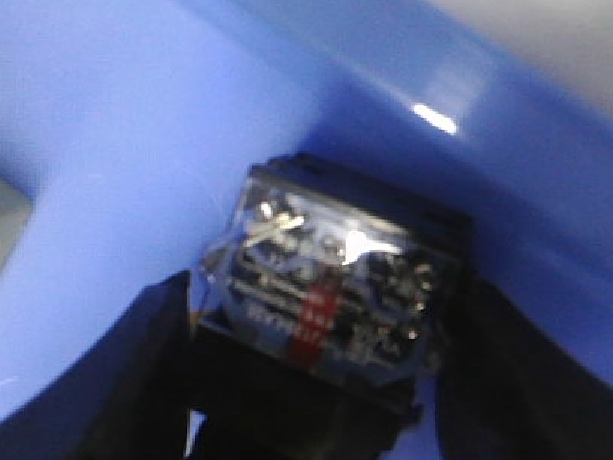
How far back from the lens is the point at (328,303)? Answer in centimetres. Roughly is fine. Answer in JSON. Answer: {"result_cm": 11}
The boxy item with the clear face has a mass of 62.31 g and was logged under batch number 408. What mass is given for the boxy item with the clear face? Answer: The boxy item's mass is given as 62.31 g.
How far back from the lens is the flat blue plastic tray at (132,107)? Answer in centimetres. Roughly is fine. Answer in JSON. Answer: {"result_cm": 14}
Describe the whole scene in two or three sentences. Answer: A blurry close-up shows a small, boxy item with a clear, shiny face, dark insides and a red patch, between dark gripper fingers. Behind it is a smooth blue plastic surface with a raised edge that catches a bright glint of light.
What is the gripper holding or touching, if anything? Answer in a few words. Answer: A small boxy item with a clear face
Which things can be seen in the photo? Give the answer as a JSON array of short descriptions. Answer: ["small boxy item with a clear face and a red patch", "dark gripper fingers", "blue plastic surface with a raised edge"]
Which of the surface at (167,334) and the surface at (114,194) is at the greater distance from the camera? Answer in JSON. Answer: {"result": "surface at (114,194)"}
